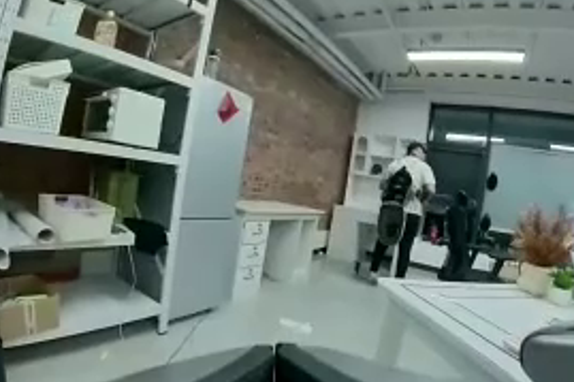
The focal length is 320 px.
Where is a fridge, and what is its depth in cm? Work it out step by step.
Pixel: (201, 257)
Edges: (179, 317), (203, 79)
Apparent span = √((203 - 179)² + (317 - 79)²) = 239 px
Real span ≈ 144.3 cm
Depth = focal length × real span / apparent span = 320 × 144.3 / 239 = 193.2 cm
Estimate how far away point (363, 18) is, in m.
3.154
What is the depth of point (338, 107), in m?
4.494
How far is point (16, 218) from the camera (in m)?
1.260
